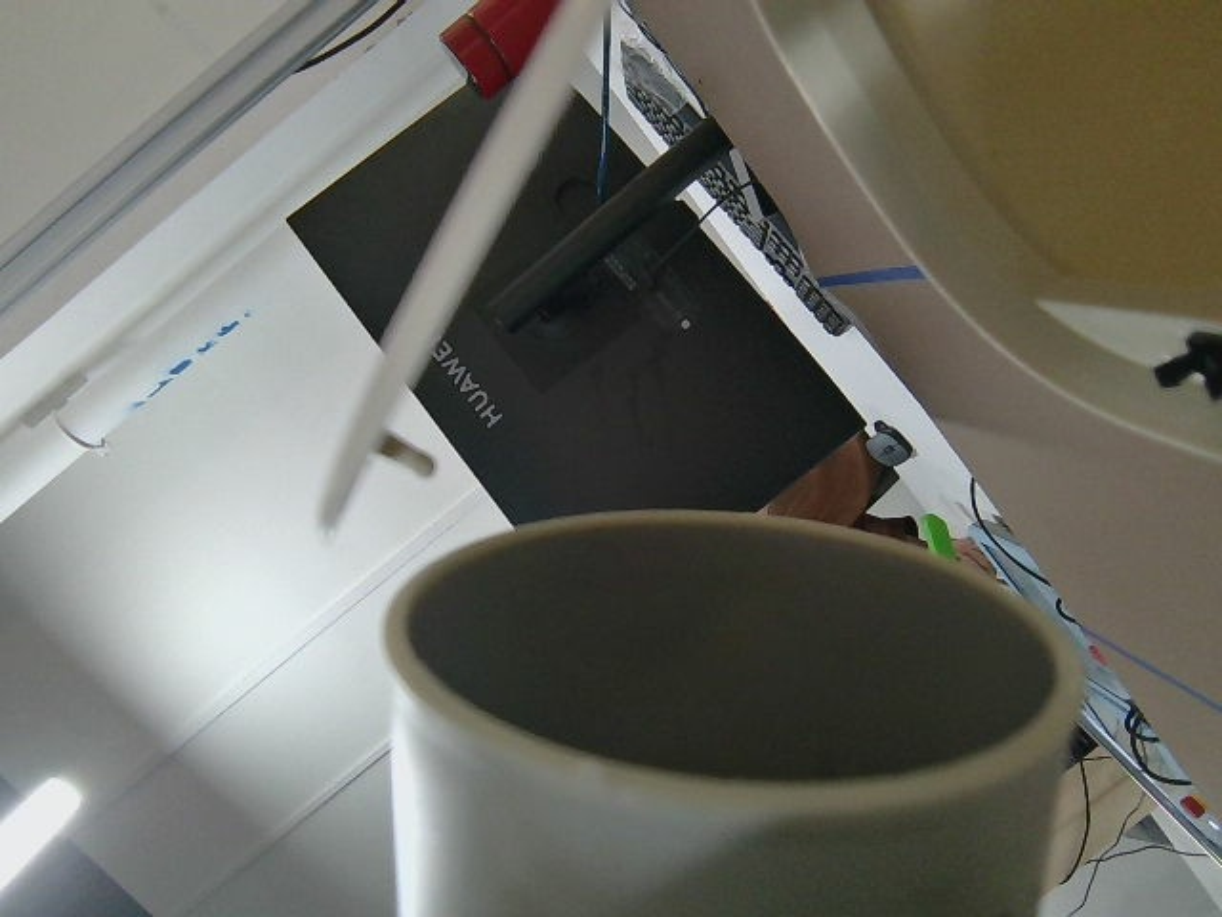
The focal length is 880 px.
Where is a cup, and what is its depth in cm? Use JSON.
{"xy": [726, 767], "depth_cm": 14.9}
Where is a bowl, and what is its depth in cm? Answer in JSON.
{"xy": [898, 230], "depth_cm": 18.3}
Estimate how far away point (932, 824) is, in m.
0.080
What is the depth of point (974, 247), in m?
0.178
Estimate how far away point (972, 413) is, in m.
0.658
